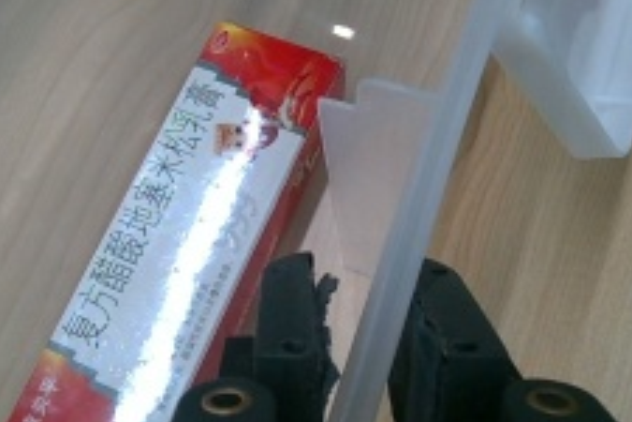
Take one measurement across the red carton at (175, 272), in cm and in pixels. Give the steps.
Physical size ≈ 4.5 cm
Edge pixels: (104, 235), (246, 309)
Apparent size = √((246 - 104)² + (309 - 235)²) = 160 px
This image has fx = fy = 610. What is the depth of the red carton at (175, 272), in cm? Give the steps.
Depth = focal length × physical size / apparent size = 610 × 4.5 / 160 = 17.2 cm
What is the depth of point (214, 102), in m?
0.18
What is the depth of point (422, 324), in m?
0.09
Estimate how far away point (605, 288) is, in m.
0.18
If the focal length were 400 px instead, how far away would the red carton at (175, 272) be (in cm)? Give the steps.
Depth = focal length × physical size / apparent size = 400 × 4.5 / 160 = 11.2 cm
